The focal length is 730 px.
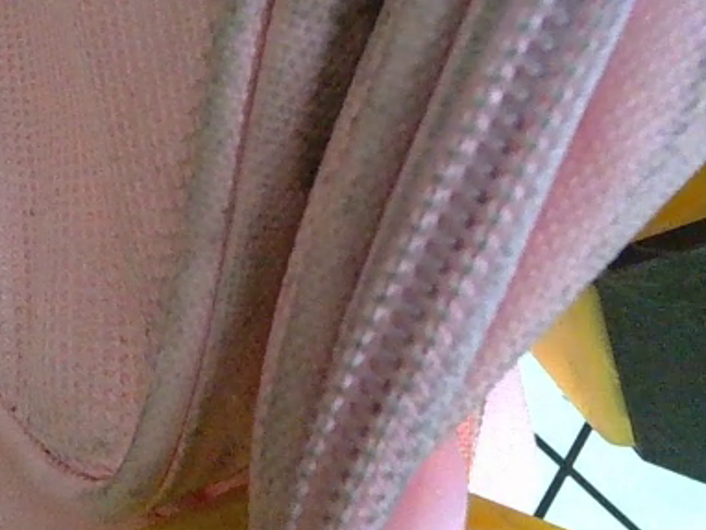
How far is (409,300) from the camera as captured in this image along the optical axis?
0.058 metres

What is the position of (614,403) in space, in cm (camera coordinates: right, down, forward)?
(3.9, 2.1, 11.0)

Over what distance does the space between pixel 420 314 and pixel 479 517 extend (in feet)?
0.104

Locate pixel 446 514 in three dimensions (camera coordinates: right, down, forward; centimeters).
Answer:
(0.8, 2.1, 6.2)

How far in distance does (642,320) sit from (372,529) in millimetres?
55

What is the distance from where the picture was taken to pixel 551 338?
113 millimetres

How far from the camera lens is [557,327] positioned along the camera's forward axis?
110 mm

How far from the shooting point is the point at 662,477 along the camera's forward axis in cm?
29.9

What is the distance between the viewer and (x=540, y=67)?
5.6 cm

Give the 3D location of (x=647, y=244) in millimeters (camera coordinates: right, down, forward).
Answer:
(37, -3, 94)

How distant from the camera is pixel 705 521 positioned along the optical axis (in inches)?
11.66

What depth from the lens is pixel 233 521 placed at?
0.261ft

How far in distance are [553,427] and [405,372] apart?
248 mm

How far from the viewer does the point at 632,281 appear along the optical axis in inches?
3.69

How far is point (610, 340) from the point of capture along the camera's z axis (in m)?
0.103
